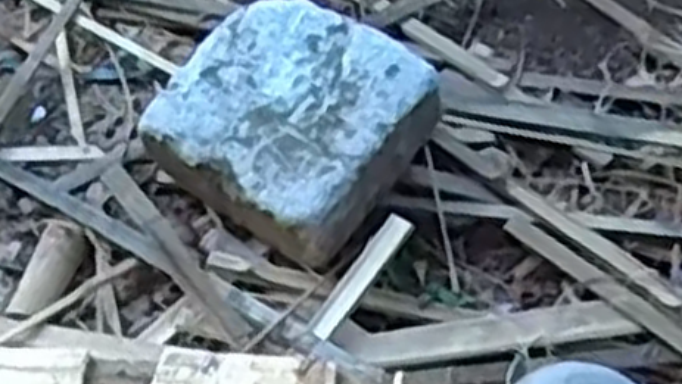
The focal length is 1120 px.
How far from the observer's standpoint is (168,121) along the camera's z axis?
947mm

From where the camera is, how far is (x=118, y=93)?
43.08 inches

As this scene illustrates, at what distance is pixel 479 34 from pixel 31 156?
45.4cm

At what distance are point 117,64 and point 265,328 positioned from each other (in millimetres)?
369

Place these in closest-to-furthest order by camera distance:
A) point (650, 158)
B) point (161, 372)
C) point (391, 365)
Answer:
point (161, 372) < point (391, 365) < point (650, 158)

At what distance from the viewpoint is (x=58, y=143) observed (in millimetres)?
1058

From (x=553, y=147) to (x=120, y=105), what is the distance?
0.413 m

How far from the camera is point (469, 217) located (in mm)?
981

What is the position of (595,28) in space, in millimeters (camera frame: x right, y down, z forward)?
(250, -161, 1103)

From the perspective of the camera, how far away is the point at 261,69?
0.956 meters

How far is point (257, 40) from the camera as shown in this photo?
97.0 centimetres

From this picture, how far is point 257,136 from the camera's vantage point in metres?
0.920

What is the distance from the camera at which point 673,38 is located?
1.097 meters

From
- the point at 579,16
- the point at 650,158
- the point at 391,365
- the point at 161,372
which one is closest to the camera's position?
the point at 161,372

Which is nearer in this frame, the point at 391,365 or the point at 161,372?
the point at 161,372

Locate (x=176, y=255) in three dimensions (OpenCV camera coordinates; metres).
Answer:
(-0.135, 0.052, 0.921)

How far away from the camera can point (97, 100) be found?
1095 mm

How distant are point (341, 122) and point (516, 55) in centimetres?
25.7

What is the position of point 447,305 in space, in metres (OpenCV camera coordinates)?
(0.086, 0.092, 0.926)

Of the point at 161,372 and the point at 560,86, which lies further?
the point at 560,86

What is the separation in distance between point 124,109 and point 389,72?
11.40 inches

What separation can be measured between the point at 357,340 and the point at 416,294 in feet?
0.229

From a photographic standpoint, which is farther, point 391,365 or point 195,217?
point 195,217
